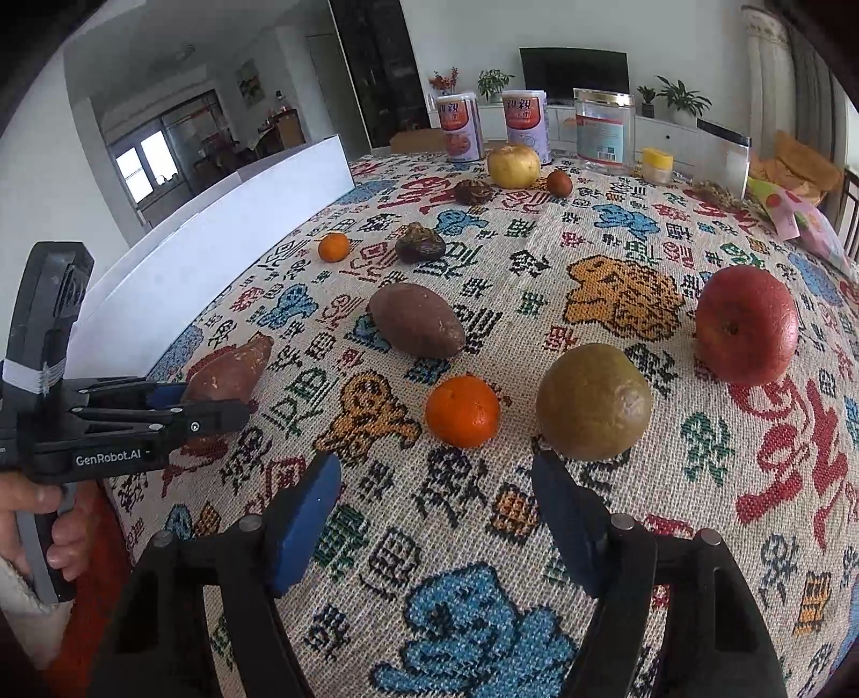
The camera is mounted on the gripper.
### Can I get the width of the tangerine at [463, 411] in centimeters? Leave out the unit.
3.4

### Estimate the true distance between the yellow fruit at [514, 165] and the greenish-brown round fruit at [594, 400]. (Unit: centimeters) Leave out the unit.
32.0

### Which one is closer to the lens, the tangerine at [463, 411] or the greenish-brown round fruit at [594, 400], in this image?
greenish-brown round fruit

